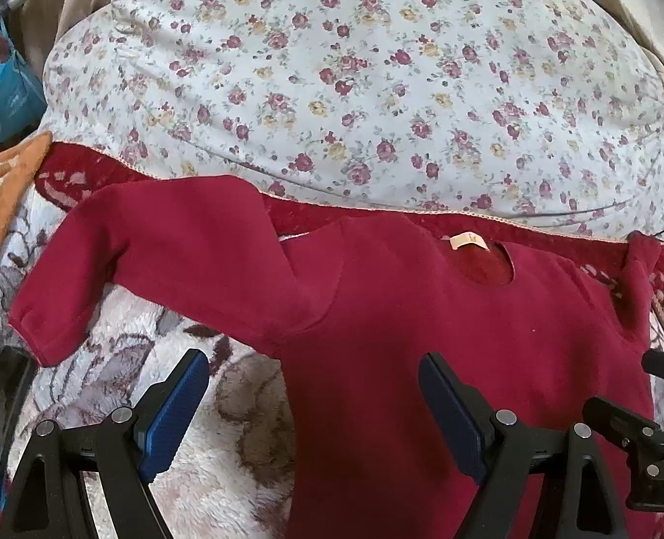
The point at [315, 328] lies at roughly 18.4cm from the camera.
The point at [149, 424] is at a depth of 6.4cm.
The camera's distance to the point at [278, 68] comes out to 35.2cm.
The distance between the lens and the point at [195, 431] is 14.6cm.
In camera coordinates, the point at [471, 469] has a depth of 6.3cm.
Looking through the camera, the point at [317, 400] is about 15.7cm away.
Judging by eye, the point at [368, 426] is 14.6cm from the camera.
